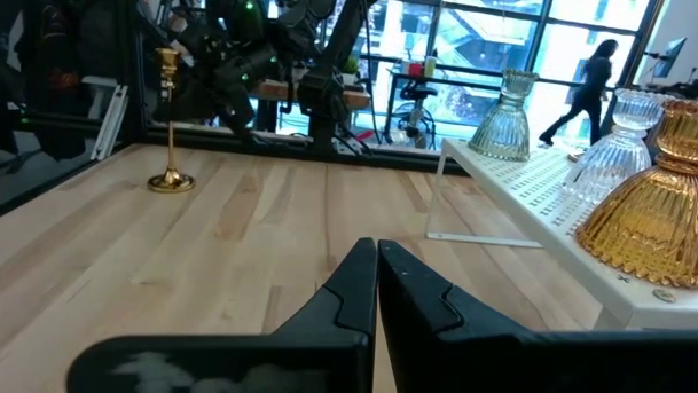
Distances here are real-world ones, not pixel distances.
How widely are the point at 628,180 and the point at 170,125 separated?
21.19 inches

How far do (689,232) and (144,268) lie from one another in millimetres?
429

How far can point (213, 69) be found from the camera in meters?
0.501

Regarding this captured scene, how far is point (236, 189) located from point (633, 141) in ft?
1.628

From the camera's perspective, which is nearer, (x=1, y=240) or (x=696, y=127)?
(x=696, y=127)

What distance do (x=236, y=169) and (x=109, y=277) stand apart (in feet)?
1.112

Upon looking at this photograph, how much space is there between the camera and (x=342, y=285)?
0.245 ft

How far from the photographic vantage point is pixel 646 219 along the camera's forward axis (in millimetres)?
203

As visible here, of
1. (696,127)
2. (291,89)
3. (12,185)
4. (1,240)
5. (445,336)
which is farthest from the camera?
(291,89)

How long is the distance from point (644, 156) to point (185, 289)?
1.372 feet

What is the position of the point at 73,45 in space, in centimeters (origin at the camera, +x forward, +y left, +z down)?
(70.1, 52.7, -29.0)

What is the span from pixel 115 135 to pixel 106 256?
1.183 feet

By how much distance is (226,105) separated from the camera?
1.692ft

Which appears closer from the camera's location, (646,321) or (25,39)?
(646,321)

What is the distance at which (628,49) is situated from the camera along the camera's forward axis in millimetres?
3573

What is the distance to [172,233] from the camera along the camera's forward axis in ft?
1.446

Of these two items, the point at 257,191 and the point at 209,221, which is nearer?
the point at 209,221

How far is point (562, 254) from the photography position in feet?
0.742

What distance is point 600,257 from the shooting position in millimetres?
213

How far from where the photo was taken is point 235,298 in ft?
1.152

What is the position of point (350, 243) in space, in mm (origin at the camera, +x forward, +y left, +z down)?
(470, -1, 59)

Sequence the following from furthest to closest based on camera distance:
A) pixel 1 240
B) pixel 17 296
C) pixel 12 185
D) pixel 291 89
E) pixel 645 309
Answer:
pixel 291 89 > pixel 12 185 > pixel 1 240 > pixel 17 296 > pixel 645 309

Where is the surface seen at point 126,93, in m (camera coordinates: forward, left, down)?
(0.682, 0.412, -0.191)
